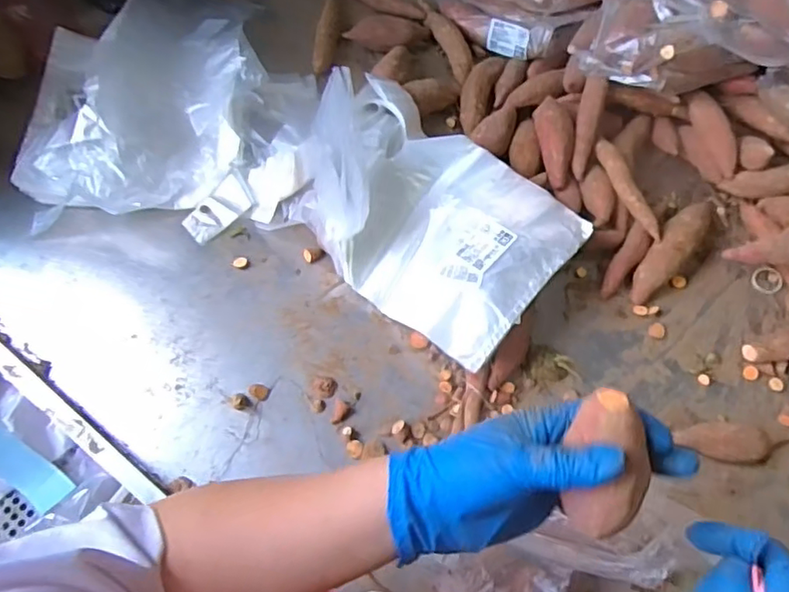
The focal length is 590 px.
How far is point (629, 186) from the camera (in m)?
0.655
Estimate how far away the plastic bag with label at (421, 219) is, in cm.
62.7
